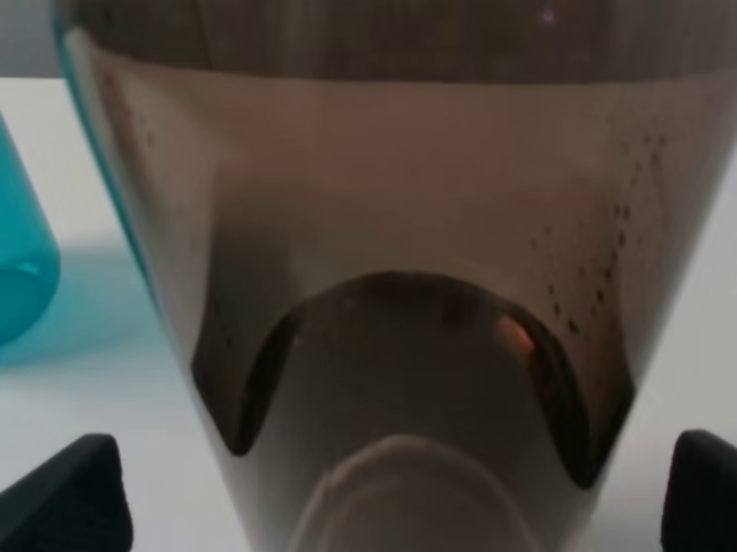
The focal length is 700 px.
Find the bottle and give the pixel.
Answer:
[392, 207]

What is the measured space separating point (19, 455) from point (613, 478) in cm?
20.0

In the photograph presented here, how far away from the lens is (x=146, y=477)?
237mm

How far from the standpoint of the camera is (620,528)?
21.6 centimetres

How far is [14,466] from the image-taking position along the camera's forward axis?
24.2 cm

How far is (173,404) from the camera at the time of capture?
0.257m

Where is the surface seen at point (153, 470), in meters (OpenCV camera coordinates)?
(-0.073, 0.066, 0.239)

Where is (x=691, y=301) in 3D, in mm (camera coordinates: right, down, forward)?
(128, 10, 282)

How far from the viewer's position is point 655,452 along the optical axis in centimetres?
23.6

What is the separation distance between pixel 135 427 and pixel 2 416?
49 mm

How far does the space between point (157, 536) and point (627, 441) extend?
0.514 feet

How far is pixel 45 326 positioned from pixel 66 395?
1.44 inches

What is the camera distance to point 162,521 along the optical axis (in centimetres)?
22.5

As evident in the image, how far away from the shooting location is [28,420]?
0.253 meters

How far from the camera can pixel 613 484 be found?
0.227m
